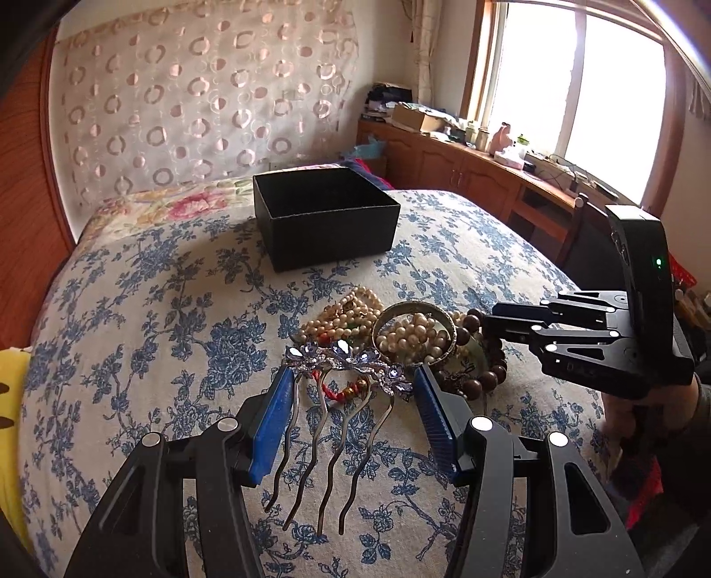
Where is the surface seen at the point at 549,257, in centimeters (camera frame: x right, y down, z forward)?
(120.6, -27.8, 137.1)

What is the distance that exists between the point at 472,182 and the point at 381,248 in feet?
4.42

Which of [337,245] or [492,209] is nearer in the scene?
[337,245]

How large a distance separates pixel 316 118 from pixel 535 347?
86.94 inches

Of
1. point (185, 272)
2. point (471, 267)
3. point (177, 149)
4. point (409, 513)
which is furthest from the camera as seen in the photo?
point (177, 149)

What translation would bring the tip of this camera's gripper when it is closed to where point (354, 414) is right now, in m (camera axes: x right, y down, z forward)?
(0.000, 0.034, 0.027)

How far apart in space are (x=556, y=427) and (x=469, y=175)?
4.895 feet

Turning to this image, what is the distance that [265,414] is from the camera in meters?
0.08

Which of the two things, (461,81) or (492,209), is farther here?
(461,81)

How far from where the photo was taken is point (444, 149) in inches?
54.61

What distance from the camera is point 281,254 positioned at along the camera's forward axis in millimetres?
234

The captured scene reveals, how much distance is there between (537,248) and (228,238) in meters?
1.79

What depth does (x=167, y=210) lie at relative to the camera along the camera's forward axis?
0.92 m

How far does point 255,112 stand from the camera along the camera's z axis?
153.4 centimetres

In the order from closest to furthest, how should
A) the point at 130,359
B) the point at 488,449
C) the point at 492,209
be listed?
the point at 488,449, the point at 130,359, the point at 492,209

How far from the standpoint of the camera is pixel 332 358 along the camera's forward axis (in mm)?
129

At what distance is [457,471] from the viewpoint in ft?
0.21

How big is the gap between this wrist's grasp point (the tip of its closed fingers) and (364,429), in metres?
0.05

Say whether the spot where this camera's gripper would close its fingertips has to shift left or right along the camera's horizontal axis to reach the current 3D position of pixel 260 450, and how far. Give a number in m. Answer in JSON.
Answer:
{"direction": "left", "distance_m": 0.028}

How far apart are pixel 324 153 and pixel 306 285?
6.996ft

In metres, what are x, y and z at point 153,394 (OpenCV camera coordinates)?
(-0.139, 0.063, 0.143)

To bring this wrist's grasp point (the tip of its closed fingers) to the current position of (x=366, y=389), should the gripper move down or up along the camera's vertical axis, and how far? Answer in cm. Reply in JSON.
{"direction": "down", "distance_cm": 2.1}

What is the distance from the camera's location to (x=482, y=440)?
0.222 feet

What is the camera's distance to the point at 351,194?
0.33 metres

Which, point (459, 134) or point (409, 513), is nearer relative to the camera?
point (409, 513)

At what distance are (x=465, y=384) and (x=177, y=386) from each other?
0.19m

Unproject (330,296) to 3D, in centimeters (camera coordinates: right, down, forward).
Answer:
(-2.1, -0.5, 23.3)
